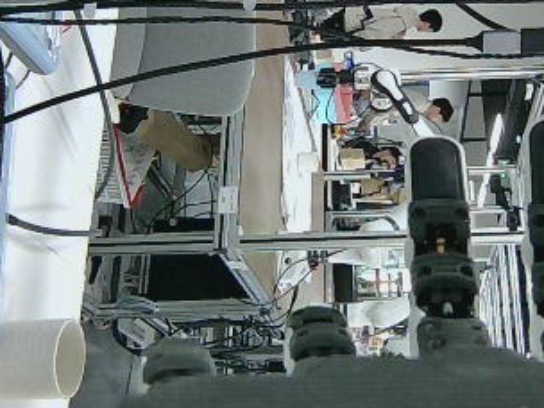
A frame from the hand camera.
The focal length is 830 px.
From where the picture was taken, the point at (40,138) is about 108.5 centimeters away.
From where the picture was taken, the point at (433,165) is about 23.9 centimeters away.
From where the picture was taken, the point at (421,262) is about 23.2 centimeters away.
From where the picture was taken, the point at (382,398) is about 9.2 centimeters away.
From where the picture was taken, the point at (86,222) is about 126.0 centimeters away.
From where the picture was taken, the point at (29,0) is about 55.9 centimeters away.
